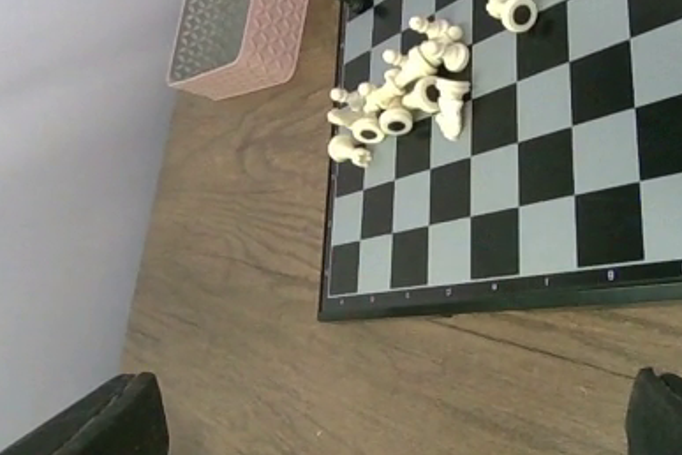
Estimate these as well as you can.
[request] Under 40 cm from my fingertips to the chequered black-and-white board located at (x=608, y=173)? Yes or no?
[reply] yes
[request] Under 47 cm from my fingertips to the cream-white pawn located at (x=342, y=147)? Yes or no?
[reply] yes
